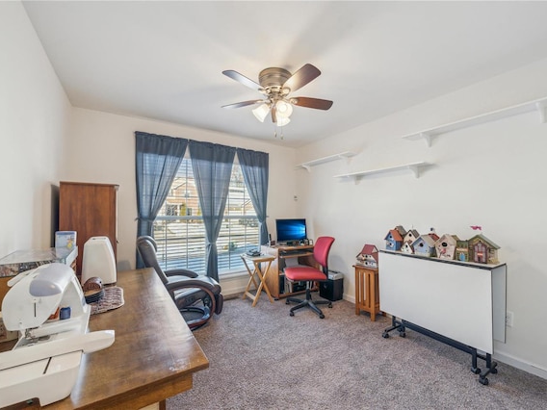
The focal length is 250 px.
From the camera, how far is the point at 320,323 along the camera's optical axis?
295 centimetres

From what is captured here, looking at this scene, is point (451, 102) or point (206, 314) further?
point (206, 314)

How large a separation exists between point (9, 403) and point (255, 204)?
3579 millimetres

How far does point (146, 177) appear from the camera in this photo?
3.41 m

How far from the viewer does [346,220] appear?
376 cm

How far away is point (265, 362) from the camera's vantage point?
2.24 metres

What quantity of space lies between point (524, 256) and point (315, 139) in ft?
9.96

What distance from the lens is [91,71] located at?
2.29 meters

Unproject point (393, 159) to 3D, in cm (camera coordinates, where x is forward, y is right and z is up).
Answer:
(312, 152, 58)

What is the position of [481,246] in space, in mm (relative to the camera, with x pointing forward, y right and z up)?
(2116, 1829, -367)

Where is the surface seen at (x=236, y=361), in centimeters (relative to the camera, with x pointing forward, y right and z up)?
(225, -32, -138)

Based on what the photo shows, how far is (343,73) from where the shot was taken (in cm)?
223

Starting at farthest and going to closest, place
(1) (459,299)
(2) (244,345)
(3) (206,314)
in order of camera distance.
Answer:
1. (3) (206,314)
2. (2) (244,345)
3. (1) (459,299)

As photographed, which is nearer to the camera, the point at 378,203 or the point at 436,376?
the point at 436,376

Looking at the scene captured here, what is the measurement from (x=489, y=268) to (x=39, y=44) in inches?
150

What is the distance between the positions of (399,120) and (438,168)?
0.79m

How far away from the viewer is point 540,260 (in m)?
1.96

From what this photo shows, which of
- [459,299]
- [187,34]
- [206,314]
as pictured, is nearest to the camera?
[187,34]

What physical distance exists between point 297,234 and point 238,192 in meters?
1.21

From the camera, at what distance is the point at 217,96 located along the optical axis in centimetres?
271

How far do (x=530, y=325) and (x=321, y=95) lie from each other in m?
2.81

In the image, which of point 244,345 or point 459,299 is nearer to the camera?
point 459,299

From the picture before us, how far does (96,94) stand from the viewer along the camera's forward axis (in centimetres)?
274
